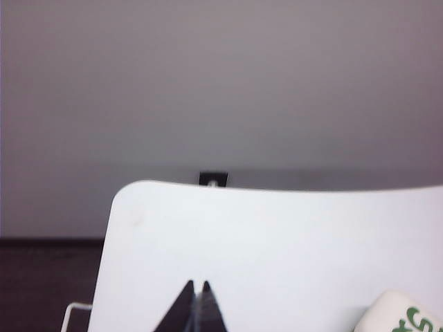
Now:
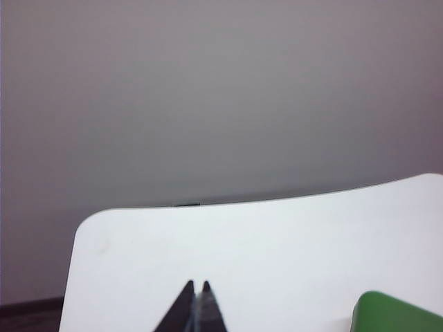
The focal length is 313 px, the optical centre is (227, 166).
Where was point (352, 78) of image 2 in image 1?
[410, 63]
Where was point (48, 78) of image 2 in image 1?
[92, 33]
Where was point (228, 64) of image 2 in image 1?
[276, 35]
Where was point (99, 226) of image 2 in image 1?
[133, 197]
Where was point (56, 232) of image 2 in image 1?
[89, 181]
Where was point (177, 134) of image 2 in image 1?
[213, 103]
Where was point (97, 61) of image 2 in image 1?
[142, 20]
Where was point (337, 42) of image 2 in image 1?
[401, 22]
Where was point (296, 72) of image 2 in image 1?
[349, 50]
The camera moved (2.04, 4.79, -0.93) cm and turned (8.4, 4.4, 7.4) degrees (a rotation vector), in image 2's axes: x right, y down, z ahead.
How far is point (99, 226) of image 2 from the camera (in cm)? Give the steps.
Same point in image 1: (133, 197)
Lens distortion: small
With the camera's turn undone = (133, 197) rotated by (-8.4, -4.4, -7.4) degrees = (111, 260)
Disparity in y = 260 − 226 = 34 px
Pixels from centre = 260 − 166 = 94 px
Depth = (focal length × move down − pixels from centre × move ahead) ÷ disparity = (313 × 4.79 − 94 × (-0.93)) ÷ 34 = (1499.27 − (-87.42)) ÷ 34 = 1586.69 ÷ 34 = 46.7 cm
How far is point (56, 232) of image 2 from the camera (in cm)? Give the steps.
Same point in image 1: (89, 181)
Lens distortion: small
With the camera's turn undone = (89, 181) rotated by (-8.4, -4.4, -7.4) degrees = (62, 250)
Disparity in y = 250 − 232 = 18 px
Pixels from centre = 250 − 166 = 84 px
Depth = (focal length × move down − pixels from centre × move ahead) ÷ disparity = (313 × 4.79 − 84 × (-0.93)) ÷ 18 = (1499.27 − (-78.12)) ÷ 18 = 1577.39 ÷ 18 = 87.6 cm
